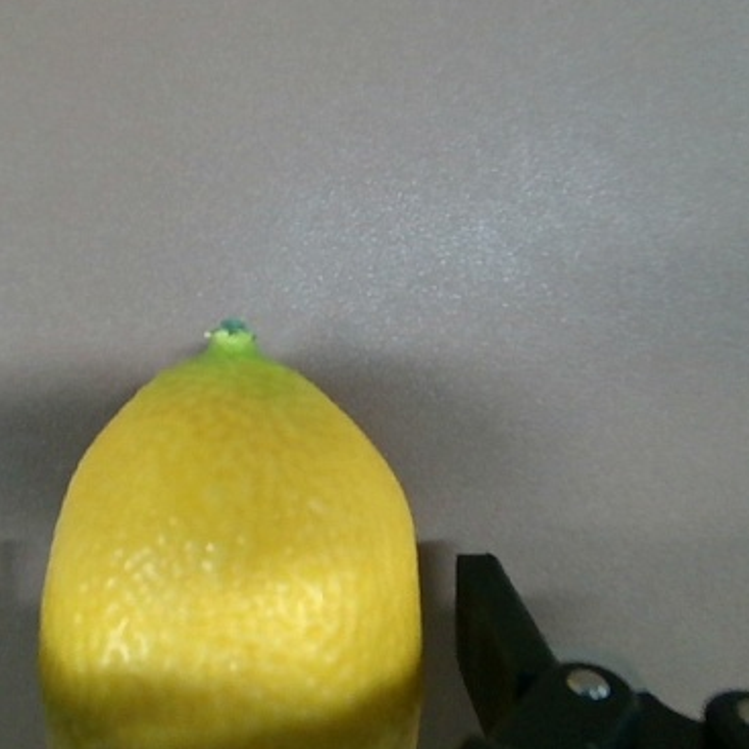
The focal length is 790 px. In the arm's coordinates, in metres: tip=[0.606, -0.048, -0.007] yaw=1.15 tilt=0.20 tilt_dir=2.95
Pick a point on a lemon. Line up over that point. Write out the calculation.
Lemon: at (229, 596)
Where the gripper would land: (226, 570)
Error right in the picture ~ 0.007 m
Error up in the picture ~ 0.013 m (measured parallel to the ground, though from here the point appears below the landing spot)
Picture right, in the arm's axes = (cos(yaw), sin(yaw)) = (cos(1.15), sin(1.15)) = (0.408, 0.913)
Picture up, in the arm's axes = (-sin(yaw), cos(yaw)) = (-0.913, 0.408)
Move = error right * picture right + error up * picture up = 0.007 * (0.408, 0.913) + 0.013 * (-0.913, 0.408) = (-0.009, 0.012) m
Goal = tip + move = (0.606, -0.048) + (-0.009, 0.012) = (0.597, -0.036) m
Length of the move = sqrt((-0.009)**2 + 0.012**2) = 0.015 m
Lined up before the move (within 0.02 m)? 0.015 < 0.02, so yes
